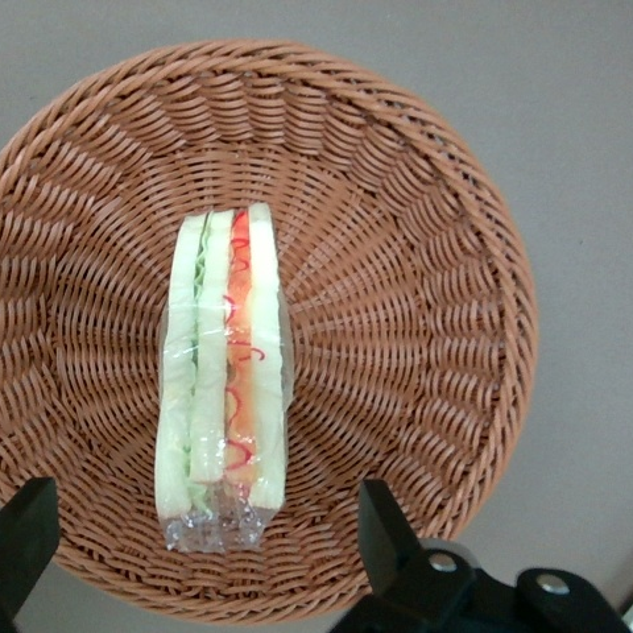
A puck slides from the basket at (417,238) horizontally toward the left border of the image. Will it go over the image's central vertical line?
yes

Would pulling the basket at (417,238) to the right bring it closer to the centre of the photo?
no

